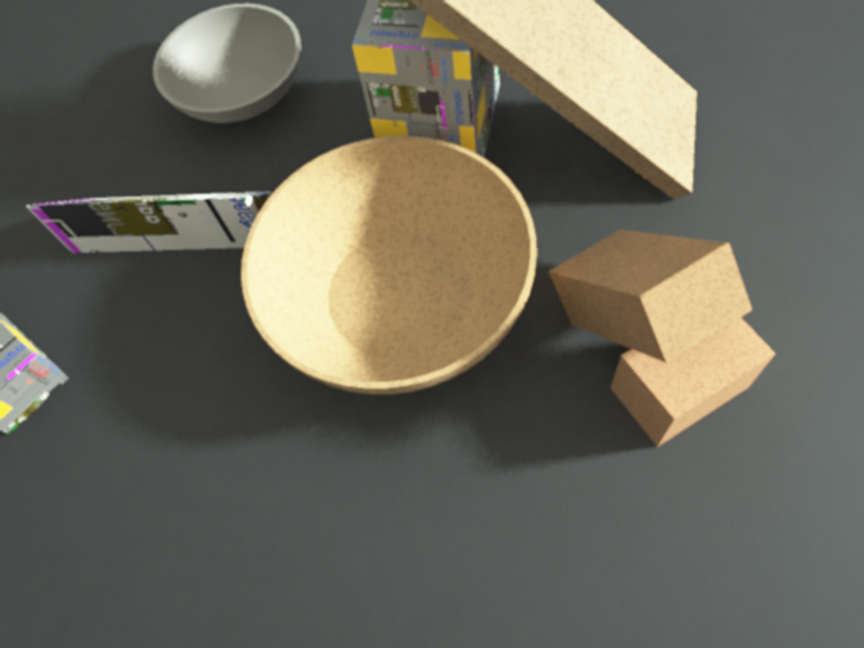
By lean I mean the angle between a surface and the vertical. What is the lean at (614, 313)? about 0 deg
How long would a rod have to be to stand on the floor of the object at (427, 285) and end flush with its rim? about 4.3 centimeters
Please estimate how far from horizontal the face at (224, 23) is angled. about 66 deg
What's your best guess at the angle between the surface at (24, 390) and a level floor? about 90 deg
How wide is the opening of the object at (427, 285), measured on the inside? about 14.5 centimeters
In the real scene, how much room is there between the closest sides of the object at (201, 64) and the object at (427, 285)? about 7.8 centimeters
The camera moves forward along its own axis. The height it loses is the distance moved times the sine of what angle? about 62 deg
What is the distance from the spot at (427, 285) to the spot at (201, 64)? about 24.1 centimeters
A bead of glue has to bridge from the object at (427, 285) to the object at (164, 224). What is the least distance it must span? about 1.2 centimeters
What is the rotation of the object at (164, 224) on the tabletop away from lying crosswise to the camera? about 2 deg
